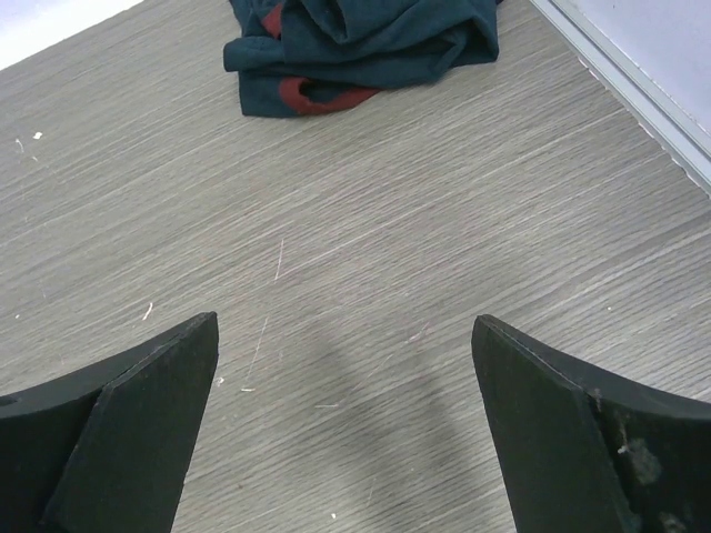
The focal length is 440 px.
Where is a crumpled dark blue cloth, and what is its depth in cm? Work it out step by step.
Location: (361, 51)
Endpoints: (223, 59), (496, 59)
Apparent size = 496 - 223 = 273 px
Real size: about 18.5 cm
Distance from the camera = focal length * real size / apparent size = 440 * 18.5 / 273 = 29.8 cm
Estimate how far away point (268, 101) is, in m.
0.310
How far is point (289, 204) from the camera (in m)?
0.289
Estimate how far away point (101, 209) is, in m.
0.320
